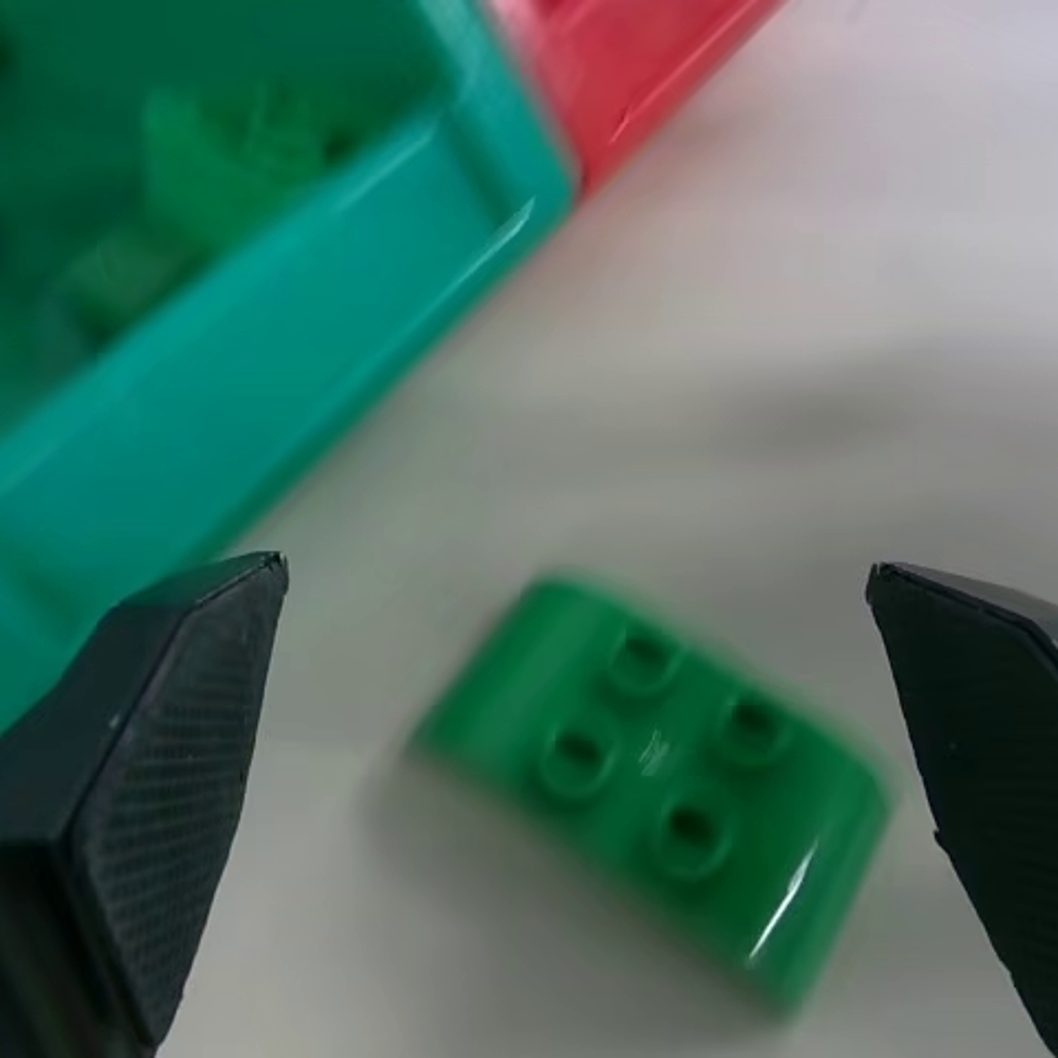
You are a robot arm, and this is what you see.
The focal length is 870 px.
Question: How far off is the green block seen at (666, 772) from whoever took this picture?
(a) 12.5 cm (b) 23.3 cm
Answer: (a)

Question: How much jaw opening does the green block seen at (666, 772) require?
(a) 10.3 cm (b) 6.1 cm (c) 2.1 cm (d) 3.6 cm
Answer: (d)

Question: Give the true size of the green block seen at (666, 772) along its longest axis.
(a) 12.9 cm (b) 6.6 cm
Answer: (b)

